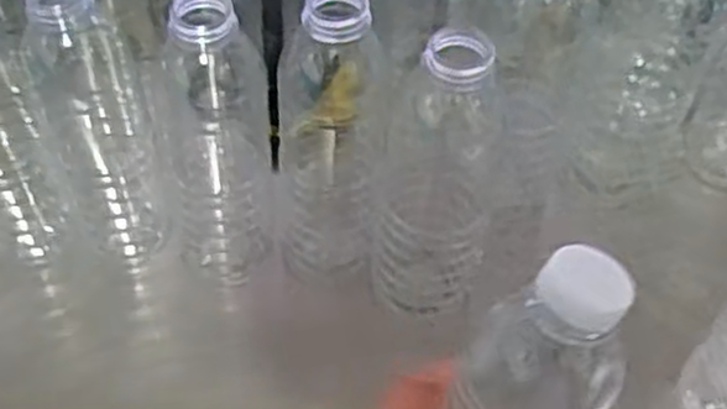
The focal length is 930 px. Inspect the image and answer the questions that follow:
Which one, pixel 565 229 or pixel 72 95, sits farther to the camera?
pixel 565 229

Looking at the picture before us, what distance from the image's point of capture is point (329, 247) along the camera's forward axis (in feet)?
1.938

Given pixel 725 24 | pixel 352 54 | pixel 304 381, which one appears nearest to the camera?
pixel 352 54

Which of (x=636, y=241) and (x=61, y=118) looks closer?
(x=61, y=118)

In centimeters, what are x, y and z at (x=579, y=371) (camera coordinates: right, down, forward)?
(8.1, 6.3, 35.9)

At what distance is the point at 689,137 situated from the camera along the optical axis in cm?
64.5

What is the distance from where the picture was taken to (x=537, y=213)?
2.079 feet

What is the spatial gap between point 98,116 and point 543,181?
29.5 centimetres

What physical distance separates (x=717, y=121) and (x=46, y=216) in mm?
447

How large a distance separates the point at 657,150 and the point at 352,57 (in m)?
0.276

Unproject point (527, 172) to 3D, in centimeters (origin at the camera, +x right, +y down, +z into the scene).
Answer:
(10.8, -2.1, 63.3)

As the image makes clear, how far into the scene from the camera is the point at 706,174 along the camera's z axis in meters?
0.647

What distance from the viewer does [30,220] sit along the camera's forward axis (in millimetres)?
595

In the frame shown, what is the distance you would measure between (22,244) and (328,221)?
20.4cm

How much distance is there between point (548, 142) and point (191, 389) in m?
0.286

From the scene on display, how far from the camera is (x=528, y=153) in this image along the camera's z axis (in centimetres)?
63.3

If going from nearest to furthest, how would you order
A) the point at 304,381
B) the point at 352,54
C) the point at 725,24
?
the point at 352,54, the point at 304,381, the point at 725,24

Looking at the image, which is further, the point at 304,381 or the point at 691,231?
the point at 691,231

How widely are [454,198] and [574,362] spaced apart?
0.542 feet

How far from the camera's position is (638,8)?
0.651 m

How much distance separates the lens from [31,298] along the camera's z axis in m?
0.596

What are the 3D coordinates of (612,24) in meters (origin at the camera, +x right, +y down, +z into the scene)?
(0.169, -0.123, 0.658)

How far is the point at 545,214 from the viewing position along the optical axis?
0.636m
